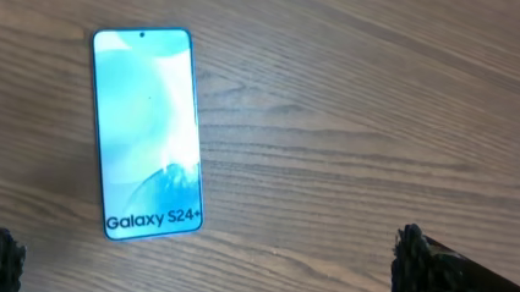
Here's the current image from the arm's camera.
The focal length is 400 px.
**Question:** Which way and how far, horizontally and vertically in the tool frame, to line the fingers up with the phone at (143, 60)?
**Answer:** 51 mm to the left, 26 mm down

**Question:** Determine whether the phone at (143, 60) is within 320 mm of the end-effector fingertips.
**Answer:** yes

